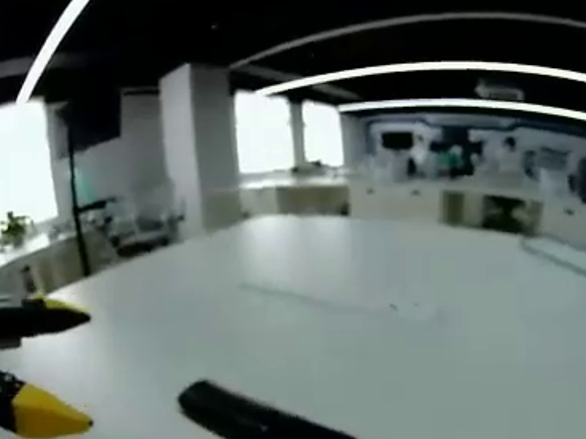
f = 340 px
### Checking: how far is the spot at (234, 204) from my camera right now?
Close to 3.51 m.

### what is distance of the spot at (271, 137) to the camera
4.40 m.

### Is the spot at (215, 415) nearer than 0.3 m to the camera or not? Return a boolean.
true

### From where this photo was taken, how far away is the spot at (416, 166)?
3.19 m from the camera.

### How far does the spot at (91, 244) lie from the point of view of this shot?
Approximately 1.99 m.

### Along the viewing direction, how far away is the spot at (368, 392)?
Looks like 0.25 m.

### distance from camera to the spot at (467, 151)?
That's 3.76 m.

### I want to know how far the spot at (271, 137) is from the spot at (91, 244).
It comes to 2.90 m.

